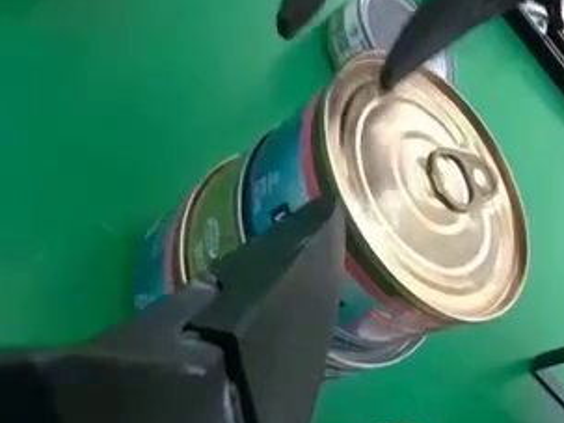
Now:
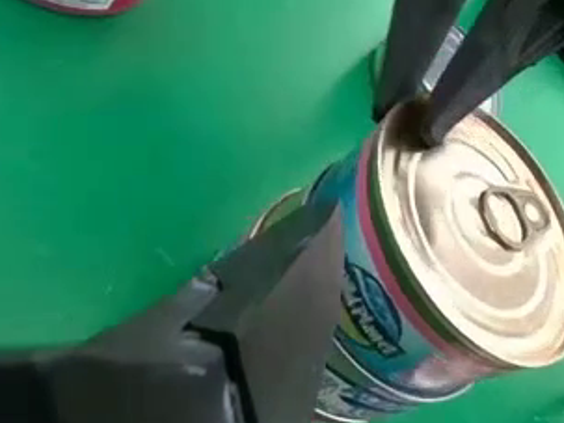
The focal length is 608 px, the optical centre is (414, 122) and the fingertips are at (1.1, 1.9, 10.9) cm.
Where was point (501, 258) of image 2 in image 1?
[447, 218]
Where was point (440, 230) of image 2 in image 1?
[386, 189]
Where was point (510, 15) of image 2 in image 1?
out of view
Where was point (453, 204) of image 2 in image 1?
[400, 163]
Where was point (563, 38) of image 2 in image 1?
out of view
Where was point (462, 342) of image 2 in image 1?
[406, 297]
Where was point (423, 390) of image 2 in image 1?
[369, 345]
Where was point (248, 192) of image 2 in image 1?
[188, 160]
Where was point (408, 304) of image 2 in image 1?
[353, 261]
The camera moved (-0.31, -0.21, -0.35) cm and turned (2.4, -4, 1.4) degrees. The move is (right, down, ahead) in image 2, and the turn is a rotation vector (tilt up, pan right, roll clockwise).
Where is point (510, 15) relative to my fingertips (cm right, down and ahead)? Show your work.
In image 1: out of view, so can't triangulate
Depth by eye: about 17.8 cm
Right of the camera = (x - centre x) * depth / focal length = (510 - 414) * 17.8 / 608 = 2.8 cm
Down from the camera = (y - centre y) * depth / focal length = (15 - 122) * 17.8 / 608 = -3.1 cm
From the fingertips = (right, down, depth) - fingertips = (2.8, -3.1, 17.8) - (1.1, 1.9, 10.9) = (1.7, -5.0, 6.9) cm
Between the fingers? no
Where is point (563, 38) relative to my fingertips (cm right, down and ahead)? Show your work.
In image 1: out of view, so can't triangulate
Depth by eye: about 21.5 cm
Right of the camera = (x - centre x) * depth / focal length = (563 - 414) * 21.5 / 608 = 5.3 cm
Down from the camera = (y - centre y) * depth / focal length = (38 - 122) * 21.5 / 608 = -3.0 cm
From the fingertips = (right, down, depth) - fingertips = (5.3, -3.0, 21.5) - (1.1, 1.9, 10.9) = (4.2, -4.9, 10.6) cm
Between the fingers? no
